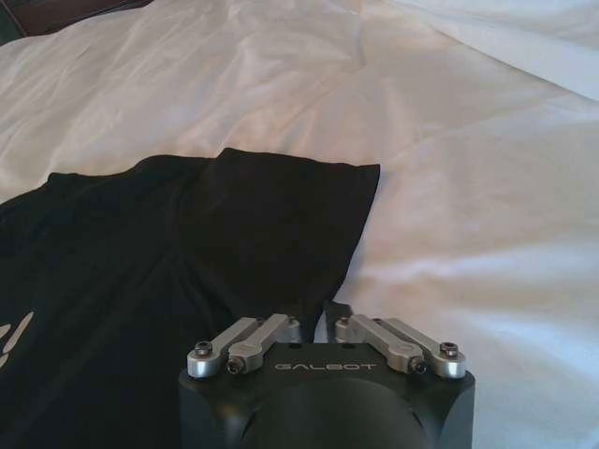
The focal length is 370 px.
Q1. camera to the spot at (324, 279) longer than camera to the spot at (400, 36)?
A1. No.

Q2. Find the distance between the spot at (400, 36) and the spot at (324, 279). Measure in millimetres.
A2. 465 mm.

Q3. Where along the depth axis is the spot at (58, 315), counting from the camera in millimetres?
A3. 272 mm.

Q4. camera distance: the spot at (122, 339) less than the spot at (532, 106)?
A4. Yes.

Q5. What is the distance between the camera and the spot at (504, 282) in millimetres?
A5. 214 mm.

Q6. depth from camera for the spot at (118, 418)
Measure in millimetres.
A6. 211 mm.

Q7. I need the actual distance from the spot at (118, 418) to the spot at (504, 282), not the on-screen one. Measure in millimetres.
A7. 239 mm.

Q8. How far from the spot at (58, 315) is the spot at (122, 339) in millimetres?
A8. 65 mm.

